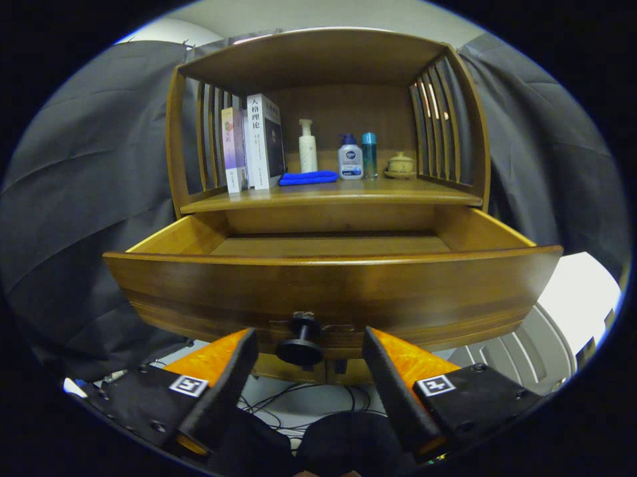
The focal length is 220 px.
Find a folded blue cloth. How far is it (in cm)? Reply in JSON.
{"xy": [308, 178], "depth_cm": 47.6}
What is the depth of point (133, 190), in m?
0.63
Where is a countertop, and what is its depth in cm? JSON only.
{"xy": [336, 193], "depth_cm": 32.6}
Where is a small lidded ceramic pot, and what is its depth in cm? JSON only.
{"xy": [400, 164], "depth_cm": 49.1}
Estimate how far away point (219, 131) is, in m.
0.42
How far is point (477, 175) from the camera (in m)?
0.26
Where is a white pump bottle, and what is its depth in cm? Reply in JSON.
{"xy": [307, 148], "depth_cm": 49.3}
